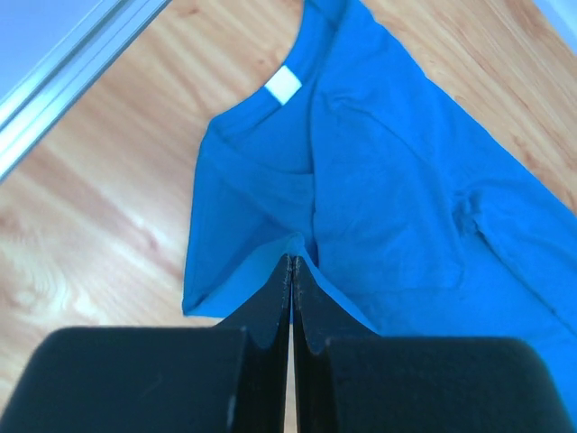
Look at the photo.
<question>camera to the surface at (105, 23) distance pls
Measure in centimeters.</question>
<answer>27.5 cm</answer>
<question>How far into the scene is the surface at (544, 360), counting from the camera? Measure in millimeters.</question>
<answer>397 mm</answer>
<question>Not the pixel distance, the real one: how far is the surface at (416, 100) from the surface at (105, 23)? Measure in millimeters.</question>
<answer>280 mm</answer>
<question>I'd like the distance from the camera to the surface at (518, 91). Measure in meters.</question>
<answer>0.381 m</answer>
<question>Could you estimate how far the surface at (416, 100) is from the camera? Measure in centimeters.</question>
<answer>34.2 cm</answer>
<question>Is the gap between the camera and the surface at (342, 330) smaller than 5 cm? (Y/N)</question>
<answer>N</answer>
